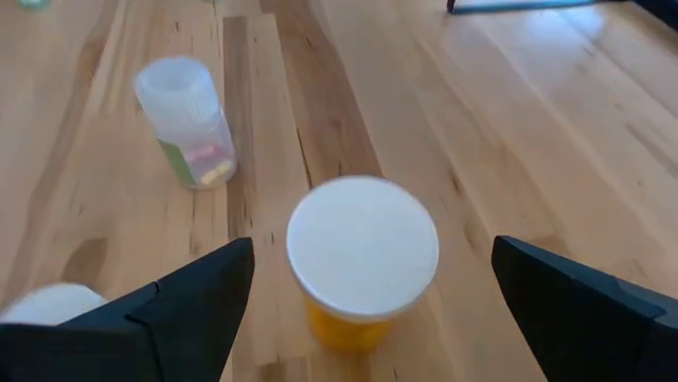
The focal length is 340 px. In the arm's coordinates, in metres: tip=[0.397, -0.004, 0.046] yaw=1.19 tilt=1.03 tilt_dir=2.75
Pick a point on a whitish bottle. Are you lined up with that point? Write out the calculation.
Whitish bottle: at (190, 121)
Where the gripper would land if lowered straight down: (378, 250)
Gap right in the image ≈ -0.079 m
Gap up in the image ≈ 0.064 m
Image right, in the arm's axes = (cos(yaw), sin(yaw)) = (cos(1.19), sin(1.19)) = (0.372, 0.928)
Image up, in the arm's axes = (-sin(yaw), cos(yaw)) = (-0.928, 0.372)
Move = gap right × image right + gap up × image up = -0.079 × (0.372, 0.928) + 0.064 × (-0.928, 0.372) = (-0.089, -0.050) m
Target = tip + move = (0.397, -0.004) + (-0.089, -0.050) = (0.308, -0.054) m
Length of the move = √((-0.089)² + (-0.050)²) = 0.102 m
Lined up (within 0.02 m)? 0.102 ≥ 0.02, so no
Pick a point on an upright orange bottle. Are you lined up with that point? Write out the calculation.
Upright orange bottle: at (361, 249)
Where the gripper would land if lowered straight down: (378, 250)
Gap right in the image ≈ -0.005 m
Gap up in the image ≈ -0.005 m
Image right, in the arm's axes = (cos(yaw), sin(yaw)) = (cos(1.19), sin(1.19)) = (0.372, 0.928)
Image up, in the arm's axes = (-sin(yaw), cos(yaw)) = (-0.928, 0.372)
Move = gap right × image right + gap up × image up = -0.005 × (0.372, 0.928) + (-0.005) × (-0.928, 0.372) = (0.003, -0.007) m
Target = tip + move = (0.397, -0.004) + (0.003, -0.007) = (0.400, -0.011) m
Length of the move = √(0.003² + (-0.007)²) = 0.008 m
Lined up (within 0.02 m)? 0.008 < 0.02, so yes
